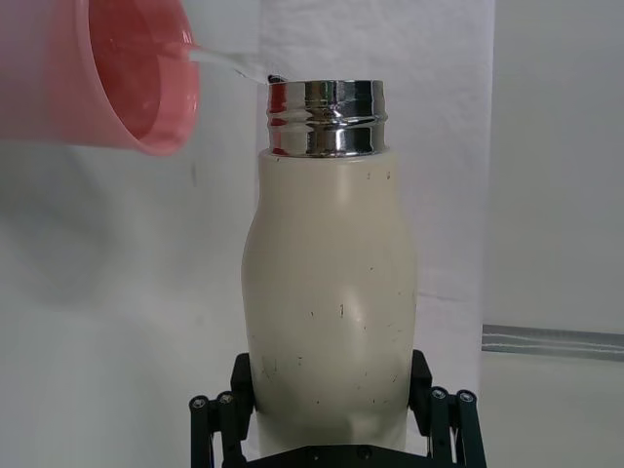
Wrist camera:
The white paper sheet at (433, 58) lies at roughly 51.4 cm from the camera.
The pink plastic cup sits 11.0 cm from the camera.
